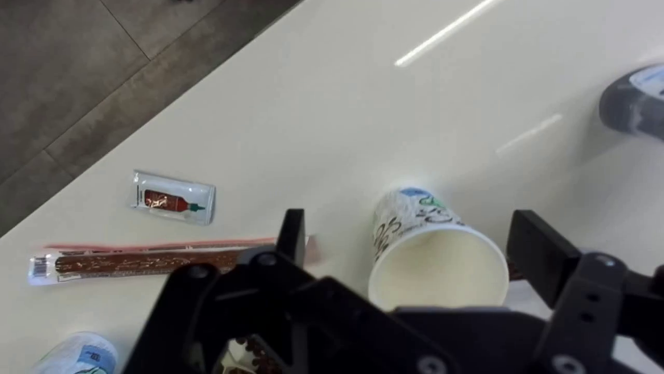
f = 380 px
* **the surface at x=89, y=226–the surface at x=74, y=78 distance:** 1054 millimeters.
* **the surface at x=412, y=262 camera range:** 363 millimeters.
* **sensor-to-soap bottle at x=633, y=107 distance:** 274 millimeters.
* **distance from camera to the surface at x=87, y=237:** 351 millimeters.
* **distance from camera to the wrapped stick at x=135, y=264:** 348 millimeters.
